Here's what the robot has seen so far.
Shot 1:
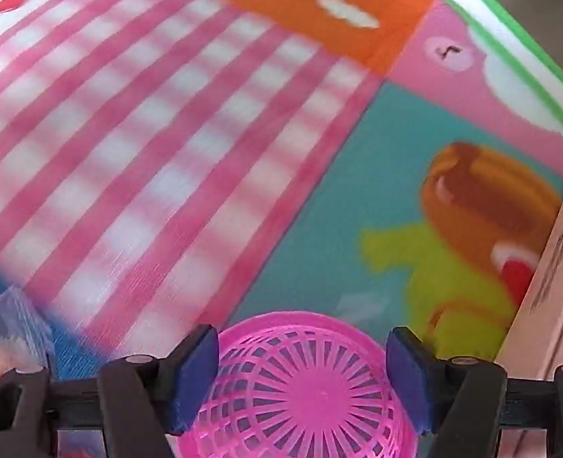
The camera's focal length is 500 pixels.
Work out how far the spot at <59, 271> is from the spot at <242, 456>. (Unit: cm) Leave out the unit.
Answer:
10.2
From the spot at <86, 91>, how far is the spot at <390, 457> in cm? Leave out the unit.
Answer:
20.0
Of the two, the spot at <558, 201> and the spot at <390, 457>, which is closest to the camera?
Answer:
spot at <390, 457>
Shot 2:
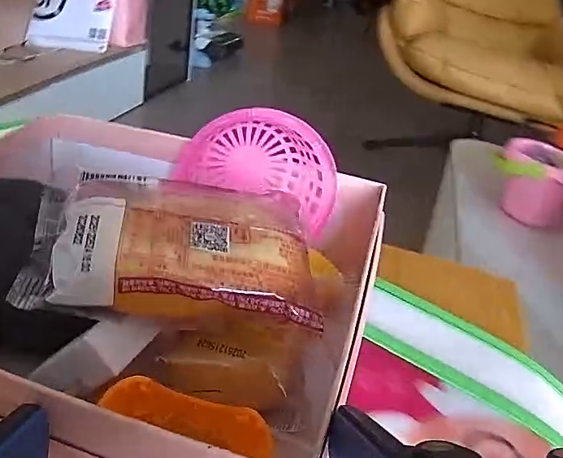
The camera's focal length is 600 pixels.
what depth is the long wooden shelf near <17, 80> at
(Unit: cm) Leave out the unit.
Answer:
149.8
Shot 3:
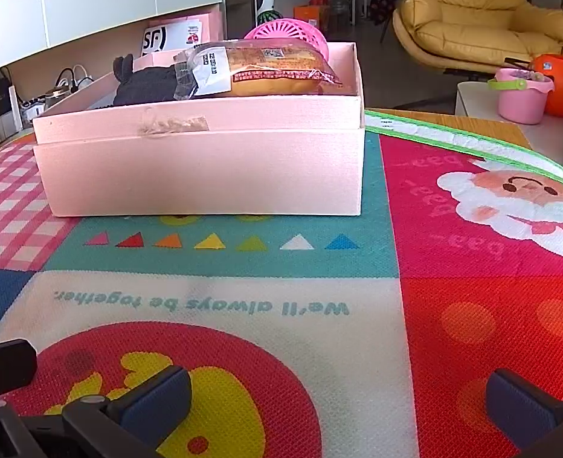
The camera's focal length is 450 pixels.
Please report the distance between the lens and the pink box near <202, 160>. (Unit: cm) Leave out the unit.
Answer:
23.7
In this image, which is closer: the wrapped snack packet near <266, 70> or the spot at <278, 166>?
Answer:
spot at <278, 166>
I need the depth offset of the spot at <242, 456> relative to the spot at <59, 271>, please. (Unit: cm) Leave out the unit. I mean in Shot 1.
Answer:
-5.6
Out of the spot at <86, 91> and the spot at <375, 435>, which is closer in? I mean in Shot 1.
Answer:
spot at <375, 435>
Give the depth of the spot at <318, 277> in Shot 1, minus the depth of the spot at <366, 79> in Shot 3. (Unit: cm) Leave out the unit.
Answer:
-242.5
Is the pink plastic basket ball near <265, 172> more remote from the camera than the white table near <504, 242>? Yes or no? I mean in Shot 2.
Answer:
no
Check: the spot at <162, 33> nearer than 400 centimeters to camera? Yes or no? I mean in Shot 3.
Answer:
yes
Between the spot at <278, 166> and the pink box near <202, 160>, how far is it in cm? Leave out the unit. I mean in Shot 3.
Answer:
4.1
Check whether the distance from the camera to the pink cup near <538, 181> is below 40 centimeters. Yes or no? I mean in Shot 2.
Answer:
no
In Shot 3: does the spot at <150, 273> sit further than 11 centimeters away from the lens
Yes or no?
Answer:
yes
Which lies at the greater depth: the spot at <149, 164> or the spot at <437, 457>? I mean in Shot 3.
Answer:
spot at <149, 164>
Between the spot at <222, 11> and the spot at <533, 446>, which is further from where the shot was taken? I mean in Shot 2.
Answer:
spot at <222, 11>
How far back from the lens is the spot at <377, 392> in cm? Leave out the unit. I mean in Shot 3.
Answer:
14.4
